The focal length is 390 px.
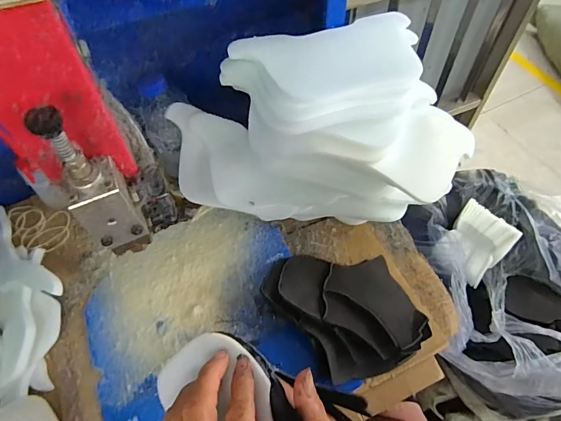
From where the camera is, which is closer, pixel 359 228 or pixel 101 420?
pixel 101 420

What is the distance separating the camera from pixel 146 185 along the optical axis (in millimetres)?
302

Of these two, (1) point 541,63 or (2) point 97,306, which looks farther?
(1) point 541,63

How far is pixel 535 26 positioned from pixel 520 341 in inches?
71.36

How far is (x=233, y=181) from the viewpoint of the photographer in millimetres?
574

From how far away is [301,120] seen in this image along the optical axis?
46.1 cm

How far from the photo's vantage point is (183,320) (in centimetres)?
53.1

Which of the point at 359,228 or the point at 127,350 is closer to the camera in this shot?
the point at 127,350

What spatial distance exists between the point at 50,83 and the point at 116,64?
1.166 ft

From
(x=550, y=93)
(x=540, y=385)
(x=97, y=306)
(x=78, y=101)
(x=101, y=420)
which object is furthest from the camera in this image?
(x=550, y=93)

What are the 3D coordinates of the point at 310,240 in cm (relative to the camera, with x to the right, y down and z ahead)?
(4.5, 4.5, 59.6)

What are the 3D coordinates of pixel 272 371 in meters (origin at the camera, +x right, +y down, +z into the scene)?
(-0.007, 0.136, 0.334)

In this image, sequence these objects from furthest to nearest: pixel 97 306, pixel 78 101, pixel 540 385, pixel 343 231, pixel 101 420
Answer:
pixel 540 385
pixel 343 231
pixel 97 306
pixel 101 420
pixel 78 101

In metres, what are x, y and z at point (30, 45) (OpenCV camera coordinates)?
(-0.131, -0.086, 0.206)

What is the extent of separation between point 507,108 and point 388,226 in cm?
146.6

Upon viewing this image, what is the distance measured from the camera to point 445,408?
34.02 inches

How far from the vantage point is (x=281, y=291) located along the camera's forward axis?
515mm

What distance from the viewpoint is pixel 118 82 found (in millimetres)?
561

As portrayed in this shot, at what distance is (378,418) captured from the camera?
55.8 cm

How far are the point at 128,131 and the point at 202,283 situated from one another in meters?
0.300

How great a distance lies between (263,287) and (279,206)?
0.404ft

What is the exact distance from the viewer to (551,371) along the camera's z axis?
0.655 metres
